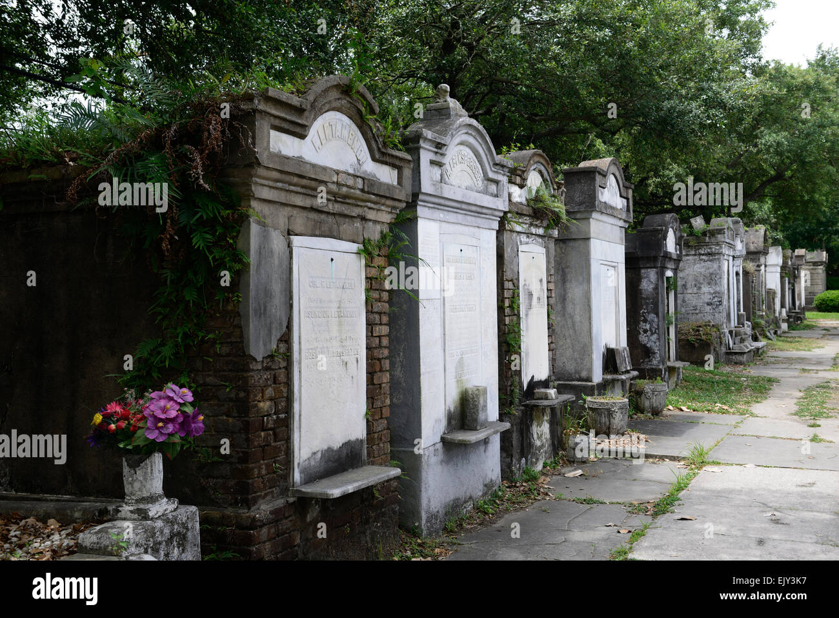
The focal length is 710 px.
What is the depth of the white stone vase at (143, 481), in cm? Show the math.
Opposite edges: (143, 454), (143, 504)
Real span ≈ 24.5 cm
Apparent span = 504 − 454 = 50 px
Depth = focal length × real span ÷ apparent span = 710 × 24.5 ÷ 50 = 347.9 cm
